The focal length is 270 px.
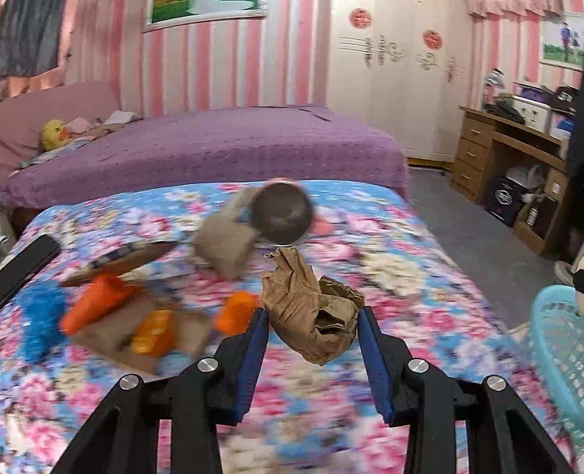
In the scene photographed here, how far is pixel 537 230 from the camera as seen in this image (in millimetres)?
1189

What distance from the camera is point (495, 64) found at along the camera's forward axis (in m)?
1.649

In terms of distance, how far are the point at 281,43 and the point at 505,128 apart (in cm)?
222.6

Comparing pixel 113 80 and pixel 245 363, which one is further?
pixel 113 80

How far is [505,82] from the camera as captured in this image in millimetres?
1542

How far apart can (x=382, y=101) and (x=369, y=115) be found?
196 mm

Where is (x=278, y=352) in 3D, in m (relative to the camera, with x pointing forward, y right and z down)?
(0.195, -0.011, 0.089)

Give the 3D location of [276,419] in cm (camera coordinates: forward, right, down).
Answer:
(14.7, -1.2, 11.8)

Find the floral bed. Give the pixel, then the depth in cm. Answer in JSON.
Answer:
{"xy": [417, 285], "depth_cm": 25.1}

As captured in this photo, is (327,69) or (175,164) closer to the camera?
(175,164)

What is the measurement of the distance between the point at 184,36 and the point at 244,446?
3144mm

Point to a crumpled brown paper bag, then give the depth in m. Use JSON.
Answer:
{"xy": [312, 307], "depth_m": 0.111}

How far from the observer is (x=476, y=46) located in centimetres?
180.1

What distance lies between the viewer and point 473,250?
1208 mm

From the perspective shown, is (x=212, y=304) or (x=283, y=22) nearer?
(x=212, y=304)

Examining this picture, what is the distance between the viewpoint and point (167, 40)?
2051 millimetres

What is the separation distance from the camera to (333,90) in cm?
206.4

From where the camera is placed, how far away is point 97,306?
0.161 metres

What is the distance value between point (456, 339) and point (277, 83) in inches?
113.80
